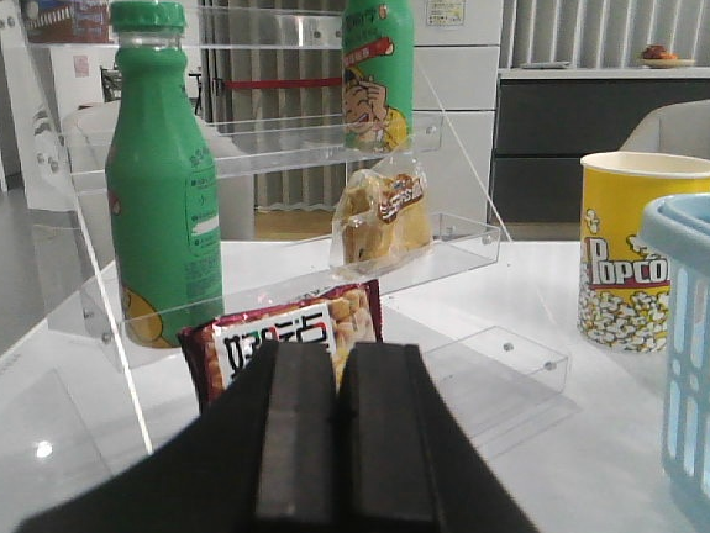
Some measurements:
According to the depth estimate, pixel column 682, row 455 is 0.391 meters from the camera.
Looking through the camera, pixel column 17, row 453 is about 0.447 meters away.
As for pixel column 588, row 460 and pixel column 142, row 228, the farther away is pixel column 588, row 460.
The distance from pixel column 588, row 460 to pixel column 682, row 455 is 0.069 meters.
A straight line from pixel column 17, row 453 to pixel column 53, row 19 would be 0.315 meters long.
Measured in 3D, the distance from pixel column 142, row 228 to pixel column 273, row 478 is 0.309 meters.
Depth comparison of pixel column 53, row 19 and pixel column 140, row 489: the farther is pixel column 53, row 19.
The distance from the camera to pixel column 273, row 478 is 0.077 meters.
